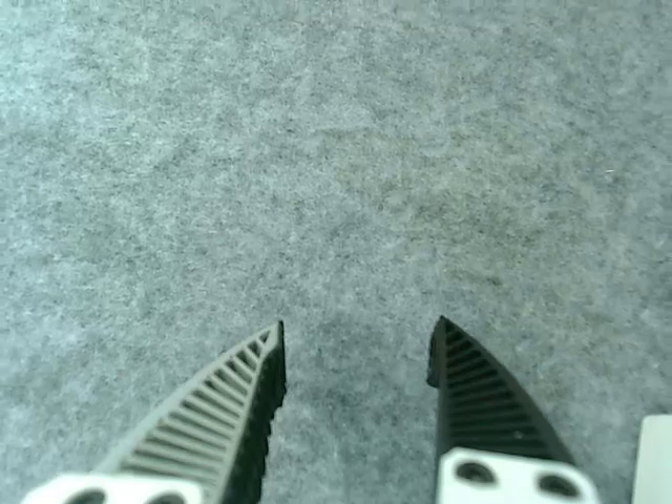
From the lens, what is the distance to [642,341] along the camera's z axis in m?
0.184

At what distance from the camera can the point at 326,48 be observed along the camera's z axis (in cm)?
21.2

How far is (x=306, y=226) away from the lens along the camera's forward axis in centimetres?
18.6

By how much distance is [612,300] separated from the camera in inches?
7.41

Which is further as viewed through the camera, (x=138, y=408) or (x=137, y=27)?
(x=137, y=27)

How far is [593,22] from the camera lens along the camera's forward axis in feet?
0.756

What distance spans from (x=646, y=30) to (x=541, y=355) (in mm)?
174

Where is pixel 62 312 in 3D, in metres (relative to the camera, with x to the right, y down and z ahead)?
(-0.096, 0.022, 0.168)

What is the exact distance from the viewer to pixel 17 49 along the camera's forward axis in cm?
19.8

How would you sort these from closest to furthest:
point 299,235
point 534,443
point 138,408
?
point 534,443 < point 138,408 < point 299,235

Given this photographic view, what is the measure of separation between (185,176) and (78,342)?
0.235ft

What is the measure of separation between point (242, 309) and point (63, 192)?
0.270ft

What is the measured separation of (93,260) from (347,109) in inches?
4.61

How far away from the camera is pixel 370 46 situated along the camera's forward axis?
0.214m

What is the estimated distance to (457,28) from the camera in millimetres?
221

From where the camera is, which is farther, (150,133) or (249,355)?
(150,133)

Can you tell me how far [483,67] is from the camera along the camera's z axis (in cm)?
21.7

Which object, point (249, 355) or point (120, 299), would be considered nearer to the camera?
point (249, 355)

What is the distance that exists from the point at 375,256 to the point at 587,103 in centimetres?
12.5

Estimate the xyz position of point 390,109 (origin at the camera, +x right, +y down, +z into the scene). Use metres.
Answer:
(0.024, -0.061, 0.205)

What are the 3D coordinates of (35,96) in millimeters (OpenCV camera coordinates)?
(-121, -62, 192)

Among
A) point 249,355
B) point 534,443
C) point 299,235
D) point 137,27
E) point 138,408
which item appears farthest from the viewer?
point 137,27

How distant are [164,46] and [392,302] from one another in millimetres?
145
